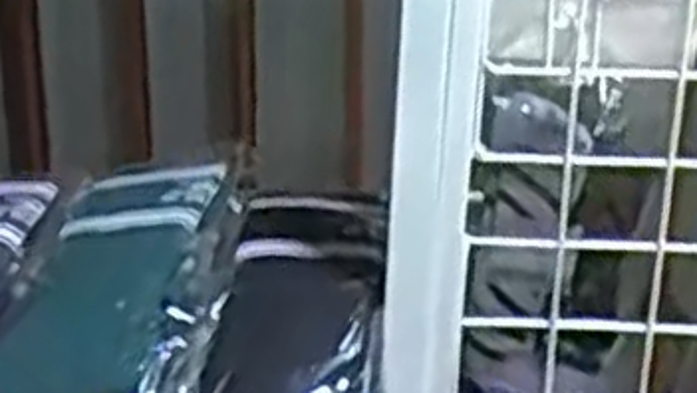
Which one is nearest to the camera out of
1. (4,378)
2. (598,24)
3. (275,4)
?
(598,24)

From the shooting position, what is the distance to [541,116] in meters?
0.70

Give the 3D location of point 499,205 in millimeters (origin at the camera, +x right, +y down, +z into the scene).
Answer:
(82, 5, 716)

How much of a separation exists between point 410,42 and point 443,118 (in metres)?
0.05

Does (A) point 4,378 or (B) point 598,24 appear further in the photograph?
(A) point 4,378

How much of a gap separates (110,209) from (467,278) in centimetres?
24.3

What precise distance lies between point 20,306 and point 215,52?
45.17 inches

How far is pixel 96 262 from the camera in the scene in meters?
0.80

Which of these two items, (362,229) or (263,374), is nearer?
(263,374)

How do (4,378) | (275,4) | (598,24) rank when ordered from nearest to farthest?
(598,24), (4,378), (275,4)

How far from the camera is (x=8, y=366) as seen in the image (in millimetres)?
752

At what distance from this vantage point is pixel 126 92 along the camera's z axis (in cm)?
186.2

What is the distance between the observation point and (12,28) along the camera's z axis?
1.85 m

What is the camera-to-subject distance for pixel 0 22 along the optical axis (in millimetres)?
1847

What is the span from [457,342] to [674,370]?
0.13m

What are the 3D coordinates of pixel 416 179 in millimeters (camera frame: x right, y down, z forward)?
(36, -9, 694)

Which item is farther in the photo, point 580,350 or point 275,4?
point 275,4

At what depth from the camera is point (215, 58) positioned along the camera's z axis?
1880mm

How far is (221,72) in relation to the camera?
6.201 ft

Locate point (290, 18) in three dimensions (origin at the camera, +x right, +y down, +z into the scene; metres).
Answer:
(-0.080, -0.248, 1.845)

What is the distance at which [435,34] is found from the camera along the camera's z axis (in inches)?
25.86

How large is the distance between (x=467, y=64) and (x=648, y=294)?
178mm

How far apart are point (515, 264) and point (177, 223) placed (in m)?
0.20
